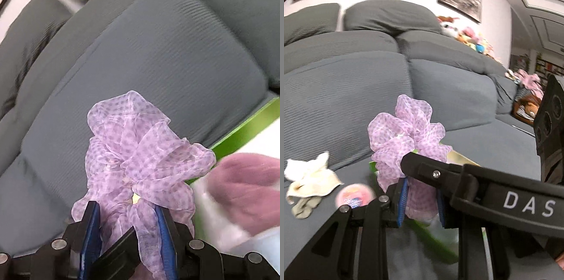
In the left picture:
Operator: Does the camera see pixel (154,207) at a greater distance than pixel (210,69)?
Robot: No
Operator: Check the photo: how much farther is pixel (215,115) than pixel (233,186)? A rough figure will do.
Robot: 19 centimetres
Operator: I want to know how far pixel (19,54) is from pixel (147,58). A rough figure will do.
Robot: 54 centimetres
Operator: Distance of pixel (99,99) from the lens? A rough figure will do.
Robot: 43 centimetres
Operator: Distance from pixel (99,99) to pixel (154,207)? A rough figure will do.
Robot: 36 centimetres
